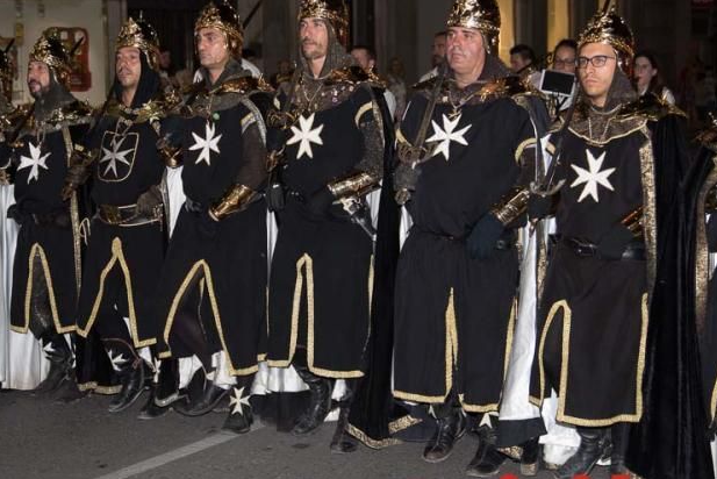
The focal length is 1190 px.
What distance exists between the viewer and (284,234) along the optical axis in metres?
6.48

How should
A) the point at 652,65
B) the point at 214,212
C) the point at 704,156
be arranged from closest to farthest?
the point at 704,156, the point at 214,212, the point at 652,65

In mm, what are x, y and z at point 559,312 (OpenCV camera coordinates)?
(935, 336, 5556)

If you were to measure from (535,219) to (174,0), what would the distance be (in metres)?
14.5

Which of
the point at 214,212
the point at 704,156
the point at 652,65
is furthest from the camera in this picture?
the point at 652,65

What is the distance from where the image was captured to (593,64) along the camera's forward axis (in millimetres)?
5496

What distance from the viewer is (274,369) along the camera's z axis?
6692 mm

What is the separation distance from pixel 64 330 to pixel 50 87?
1.46 m

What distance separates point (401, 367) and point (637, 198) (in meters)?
1.47

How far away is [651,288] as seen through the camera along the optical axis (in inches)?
213

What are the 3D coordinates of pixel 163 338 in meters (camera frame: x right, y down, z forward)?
(-1.08, 0.55, 6.60)

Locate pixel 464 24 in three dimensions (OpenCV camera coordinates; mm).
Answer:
(526, -1066, 5864)

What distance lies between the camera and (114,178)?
22.5ft

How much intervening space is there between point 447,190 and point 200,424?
2076mm

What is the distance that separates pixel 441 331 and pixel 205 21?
89.0 inches

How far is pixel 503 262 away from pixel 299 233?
1179mm

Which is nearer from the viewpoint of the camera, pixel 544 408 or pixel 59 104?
pixel 544 408

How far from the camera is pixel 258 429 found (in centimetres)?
666

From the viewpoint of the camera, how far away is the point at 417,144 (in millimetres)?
5982

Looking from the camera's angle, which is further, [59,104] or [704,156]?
[59,104]

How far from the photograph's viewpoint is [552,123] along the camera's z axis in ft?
19.3

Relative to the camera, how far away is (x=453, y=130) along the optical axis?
5.88 metres
